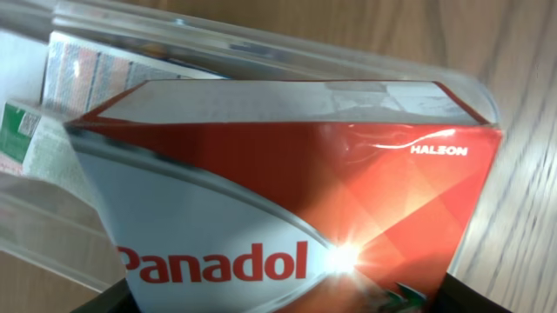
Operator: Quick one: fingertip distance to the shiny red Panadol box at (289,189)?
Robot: about 5.1 centimetres
